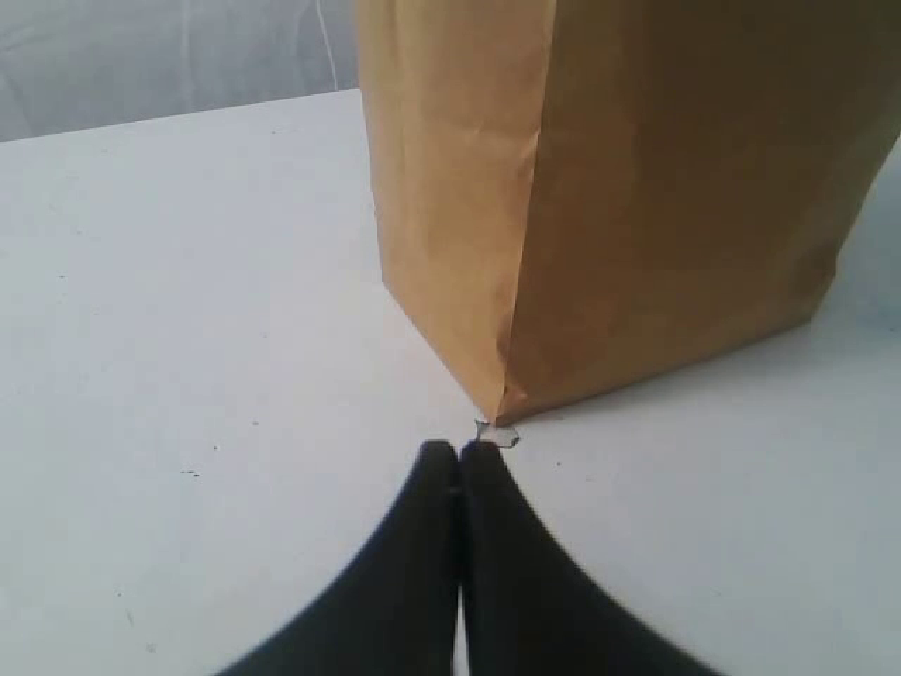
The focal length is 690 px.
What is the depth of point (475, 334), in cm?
30.9
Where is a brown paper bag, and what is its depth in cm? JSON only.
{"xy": [621, 186], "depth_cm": 25.7}
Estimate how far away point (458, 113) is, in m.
0.26
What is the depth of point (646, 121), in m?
0.24
